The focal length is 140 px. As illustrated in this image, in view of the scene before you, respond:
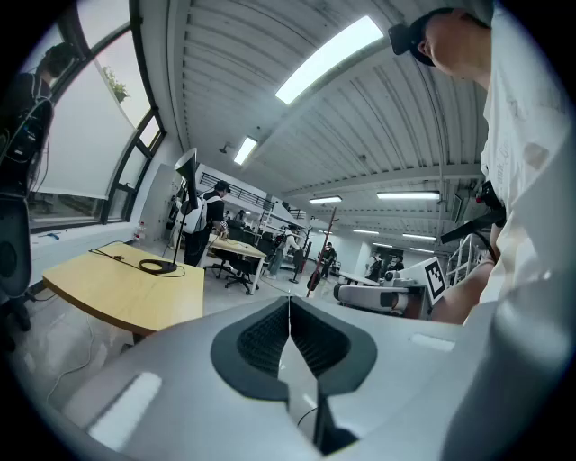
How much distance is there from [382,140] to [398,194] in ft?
3.672

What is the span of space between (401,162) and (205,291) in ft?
12.677

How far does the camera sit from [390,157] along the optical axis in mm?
1839

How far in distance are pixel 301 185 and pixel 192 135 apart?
3.487 metres

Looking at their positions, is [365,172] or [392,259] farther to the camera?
[392,259]

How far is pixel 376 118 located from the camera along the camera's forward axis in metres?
1.303

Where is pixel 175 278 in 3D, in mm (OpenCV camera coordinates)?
(-562, 244, 556)

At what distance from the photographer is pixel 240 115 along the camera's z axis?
1925mm

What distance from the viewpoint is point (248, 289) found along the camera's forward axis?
2.337 metres

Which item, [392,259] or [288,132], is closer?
[288,132]

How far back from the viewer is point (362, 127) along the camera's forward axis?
155.3cm

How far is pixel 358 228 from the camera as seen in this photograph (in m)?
5.147

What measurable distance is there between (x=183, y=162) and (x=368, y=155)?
8.769 ft

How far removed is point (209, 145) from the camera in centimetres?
307.8

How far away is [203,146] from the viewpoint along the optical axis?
10.366 ft

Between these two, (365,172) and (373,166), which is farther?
(365,172)

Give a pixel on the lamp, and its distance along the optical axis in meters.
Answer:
[192, 194], 0.646 meters

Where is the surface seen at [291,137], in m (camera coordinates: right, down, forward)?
(0.076, -1.745, 2.254)
